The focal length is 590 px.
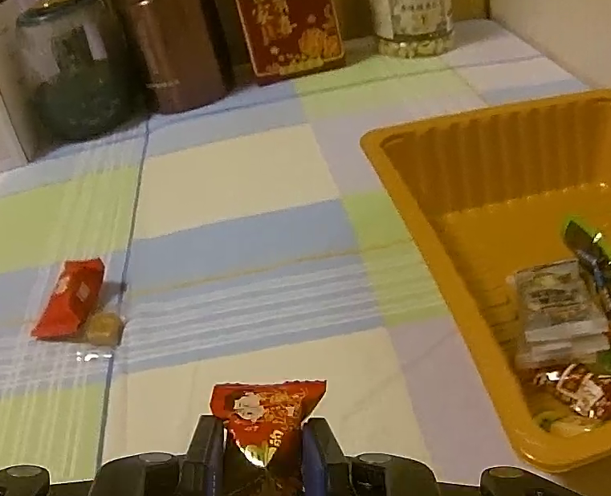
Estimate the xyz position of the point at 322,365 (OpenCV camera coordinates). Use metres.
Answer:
(0.010, 0.065, 0.331)

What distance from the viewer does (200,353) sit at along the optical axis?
35.4 cm

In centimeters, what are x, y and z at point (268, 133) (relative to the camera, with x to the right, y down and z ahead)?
(-3.5, -11.1, 57.6)

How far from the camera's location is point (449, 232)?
1.319 feet

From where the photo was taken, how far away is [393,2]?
2.073ft

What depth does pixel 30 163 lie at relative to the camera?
63.1 centimetres

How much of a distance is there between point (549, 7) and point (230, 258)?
1.497ft

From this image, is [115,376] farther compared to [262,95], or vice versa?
[262,95]

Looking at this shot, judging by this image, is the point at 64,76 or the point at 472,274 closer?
the point at 472,274

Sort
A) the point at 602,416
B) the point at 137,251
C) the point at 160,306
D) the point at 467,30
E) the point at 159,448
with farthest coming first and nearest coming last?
the point at 467,30 → the point at 137,251 → the point at 160,306 → the point at 159,448 → the point at 602,416

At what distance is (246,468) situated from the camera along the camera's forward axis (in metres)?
0.12

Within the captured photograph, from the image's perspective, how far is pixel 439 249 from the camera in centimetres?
29.3

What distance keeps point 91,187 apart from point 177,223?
14.0 cm

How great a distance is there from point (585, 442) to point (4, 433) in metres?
0.32

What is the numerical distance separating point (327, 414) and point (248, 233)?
18.1 centimetres

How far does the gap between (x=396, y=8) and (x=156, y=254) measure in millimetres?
396

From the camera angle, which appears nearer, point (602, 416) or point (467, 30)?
point (602, 416)

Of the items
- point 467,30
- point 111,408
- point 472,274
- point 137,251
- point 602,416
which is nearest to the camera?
point 602,416

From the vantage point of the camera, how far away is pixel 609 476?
0.24m

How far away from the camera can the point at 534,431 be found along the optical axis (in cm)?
19.9

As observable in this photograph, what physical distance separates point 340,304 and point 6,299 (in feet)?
0.87

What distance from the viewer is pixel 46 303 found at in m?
0.42

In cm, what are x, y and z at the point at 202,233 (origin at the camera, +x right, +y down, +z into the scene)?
(-7.9, -1.2, 46.0)
